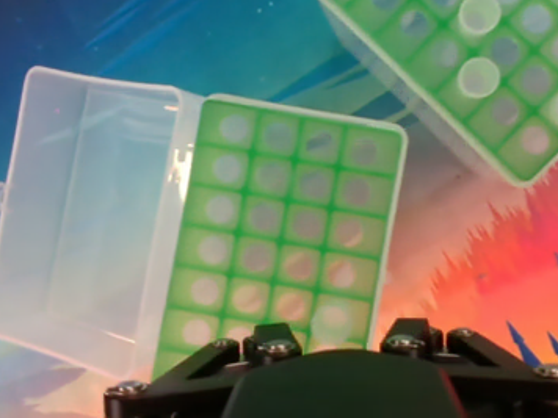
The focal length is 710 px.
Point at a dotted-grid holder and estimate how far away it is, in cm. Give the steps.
Position in the image: (295, 177)
Opposite edges: (180, 232), (382, 269)
Apparent size = √((382 − 180)² + (269 − 232)²) = 205 px
True size ≈ 8.3 cm
Distance = focal length × true size / apparent size = 710 × 8.3 / 205 = 28.7 cm
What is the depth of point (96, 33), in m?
0.429
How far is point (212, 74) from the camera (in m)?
0.425
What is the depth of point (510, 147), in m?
0.286
